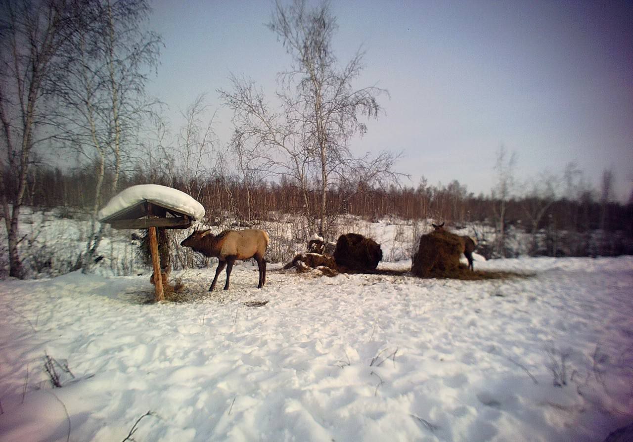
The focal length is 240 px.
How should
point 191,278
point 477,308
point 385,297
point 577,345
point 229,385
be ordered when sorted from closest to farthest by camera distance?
point 229,385, point 577,345, point 477,308, point 385,297, point 191,278

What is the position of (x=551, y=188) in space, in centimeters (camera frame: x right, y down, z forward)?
(1007, -141, 1023)

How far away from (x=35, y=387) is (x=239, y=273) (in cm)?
630

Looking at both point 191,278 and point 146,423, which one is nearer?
point 146,423

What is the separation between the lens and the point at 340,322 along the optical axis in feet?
13.1

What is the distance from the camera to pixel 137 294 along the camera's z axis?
5746 millimetres

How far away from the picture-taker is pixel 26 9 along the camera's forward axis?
6.25 metres

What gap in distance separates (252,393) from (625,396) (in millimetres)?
3020

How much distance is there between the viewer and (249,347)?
3104 mm

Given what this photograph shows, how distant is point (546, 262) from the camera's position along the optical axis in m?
9.39

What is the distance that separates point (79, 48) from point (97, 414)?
428 inches

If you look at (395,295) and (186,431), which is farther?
(395,295)

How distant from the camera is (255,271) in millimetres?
8883

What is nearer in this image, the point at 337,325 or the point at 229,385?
the point at 229,385

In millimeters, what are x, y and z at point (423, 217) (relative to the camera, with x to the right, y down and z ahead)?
(6846, -206, 15273)

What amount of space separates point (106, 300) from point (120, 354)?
3345mm

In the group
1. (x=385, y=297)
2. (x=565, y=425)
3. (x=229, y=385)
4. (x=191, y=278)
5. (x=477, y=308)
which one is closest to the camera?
(x=565, y=425)

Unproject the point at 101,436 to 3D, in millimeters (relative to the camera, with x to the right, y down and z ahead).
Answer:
(-1478, 1478, 1640)

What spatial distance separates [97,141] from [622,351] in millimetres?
12885

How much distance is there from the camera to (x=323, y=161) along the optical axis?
33.2ft

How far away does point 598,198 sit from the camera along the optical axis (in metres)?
4.98

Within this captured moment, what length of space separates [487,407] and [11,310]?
7.23 meters

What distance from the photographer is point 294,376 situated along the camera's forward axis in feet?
7.80
